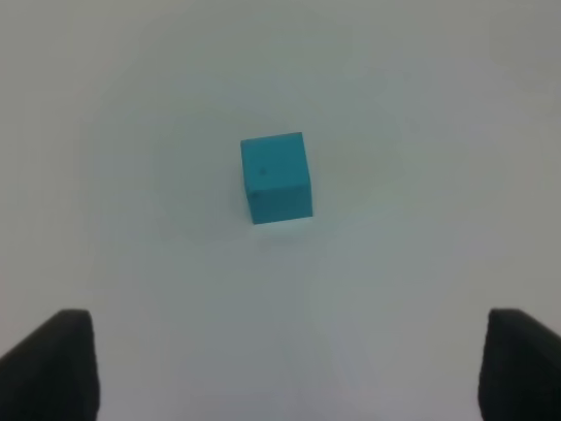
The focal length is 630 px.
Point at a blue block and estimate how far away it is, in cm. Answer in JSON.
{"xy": [276, 175], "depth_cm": 36.8}
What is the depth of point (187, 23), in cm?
50.2
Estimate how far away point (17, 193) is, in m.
0.419
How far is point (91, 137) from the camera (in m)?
0.442
